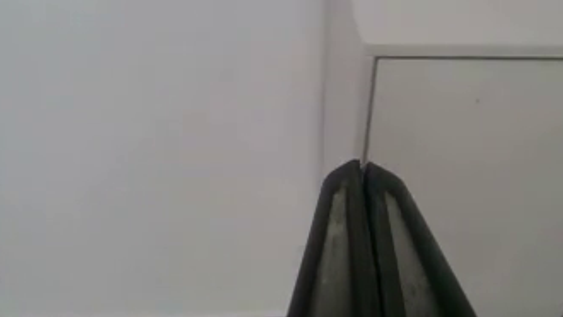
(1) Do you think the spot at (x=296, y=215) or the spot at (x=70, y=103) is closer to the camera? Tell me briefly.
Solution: The spot at (x=70, y=103) is the nearer one.
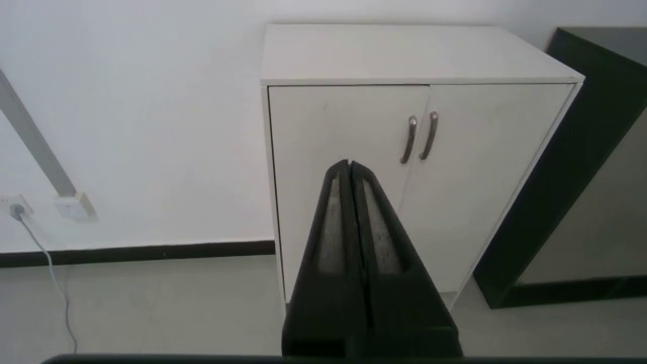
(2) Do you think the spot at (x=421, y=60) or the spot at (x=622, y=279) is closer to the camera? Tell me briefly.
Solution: The spot at (x=421, y=60) is the nearer one.
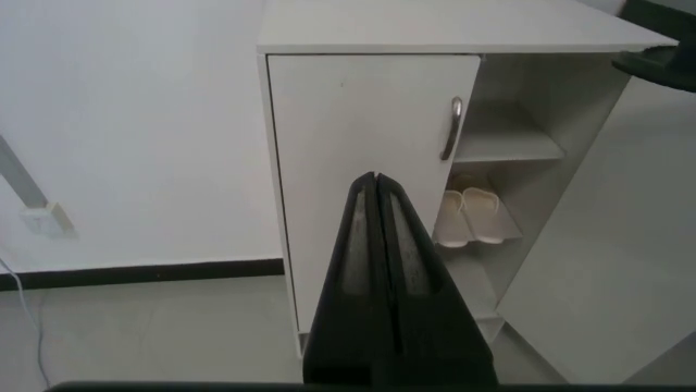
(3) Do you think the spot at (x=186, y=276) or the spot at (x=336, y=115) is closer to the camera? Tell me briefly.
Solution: The spot at (x=336, y=115) is the nearer one.
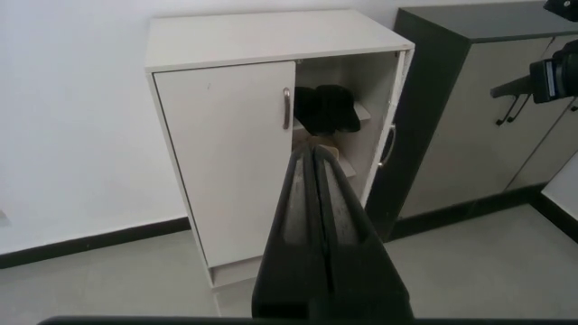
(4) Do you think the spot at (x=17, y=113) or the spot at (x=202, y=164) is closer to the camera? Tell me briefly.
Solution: The spot at (x=202, y=164) is the nearer one.
